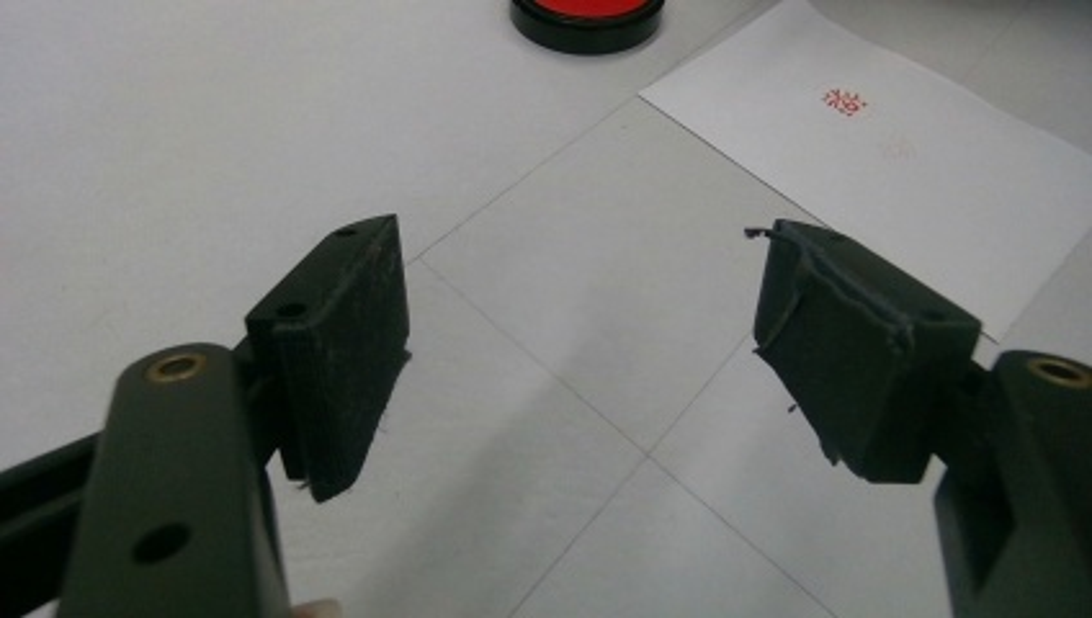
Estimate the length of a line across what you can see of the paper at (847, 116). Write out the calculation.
Actual size: about 14.9 cm
Edges: (731, 37), (1062, 261)
Apparent size = sqrt((1062 - 731)^2 + (261 - 37)^2) = 400 px
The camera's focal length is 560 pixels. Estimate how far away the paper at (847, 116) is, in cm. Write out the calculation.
Depth = focal length * actual size / apparent size = 560 * 14.9 / 400 = 20.9 cm
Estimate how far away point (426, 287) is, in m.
0.17
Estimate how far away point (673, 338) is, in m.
0.17
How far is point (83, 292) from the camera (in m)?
0.17
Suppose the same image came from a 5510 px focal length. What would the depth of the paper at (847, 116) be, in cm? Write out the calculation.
Depth = focal length * actual size / apparent size = 5510 * 14.9 / 400 = 205.2 cm
